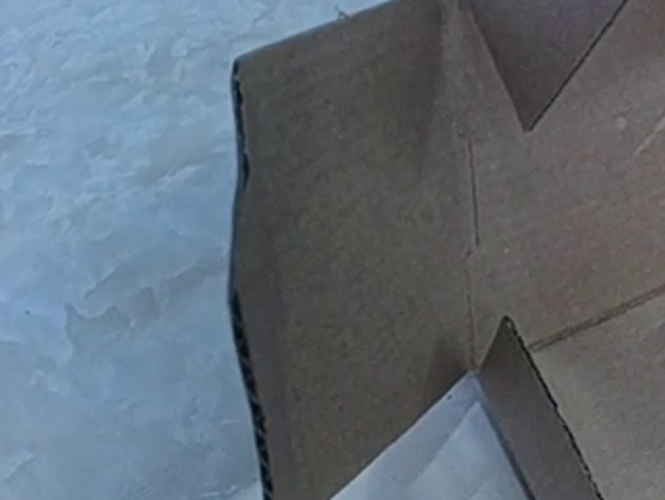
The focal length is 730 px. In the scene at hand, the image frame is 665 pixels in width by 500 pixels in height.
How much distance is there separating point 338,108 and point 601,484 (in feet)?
0.43

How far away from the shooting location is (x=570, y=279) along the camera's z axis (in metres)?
0.20

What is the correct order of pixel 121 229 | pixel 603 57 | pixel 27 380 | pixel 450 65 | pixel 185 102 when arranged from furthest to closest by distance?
pixel 185 102
pixel 121 229
pixel 27 380
pixel 603 57
pixel 450 65

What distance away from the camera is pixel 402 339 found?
0.17 meters

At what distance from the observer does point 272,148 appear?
12.2 centimetres

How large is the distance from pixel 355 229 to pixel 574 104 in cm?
7.0

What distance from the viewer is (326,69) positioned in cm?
12.6

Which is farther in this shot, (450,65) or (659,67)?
(659,67)

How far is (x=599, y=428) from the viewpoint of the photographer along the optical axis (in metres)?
0.20

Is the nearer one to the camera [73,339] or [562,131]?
[562,131]

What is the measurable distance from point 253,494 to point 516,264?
0.309 feet

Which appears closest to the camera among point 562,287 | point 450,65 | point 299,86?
point 299,86

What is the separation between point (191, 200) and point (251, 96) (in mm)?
145

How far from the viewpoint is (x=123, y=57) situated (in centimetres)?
30.8

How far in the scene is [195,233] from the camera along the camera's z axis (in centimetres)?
24.9

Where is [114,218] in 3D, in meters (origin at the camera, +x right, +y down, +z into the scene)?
(-0.078, -0.011, 0.254)

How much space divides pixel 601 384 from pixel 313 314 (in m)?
0.11

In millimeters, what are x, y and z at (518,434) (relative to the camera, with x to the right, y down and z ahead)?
(50, 50, 190)

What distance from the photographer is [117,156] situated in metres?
0.27

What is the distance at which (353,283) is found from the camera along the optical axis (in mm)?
147

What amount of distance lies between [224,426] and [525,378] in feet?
0.28

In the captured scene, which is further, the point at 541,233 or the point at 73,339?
the point at 73,339

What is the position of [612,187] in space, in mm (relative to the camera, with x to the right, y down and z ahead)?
(76, -16, 189)
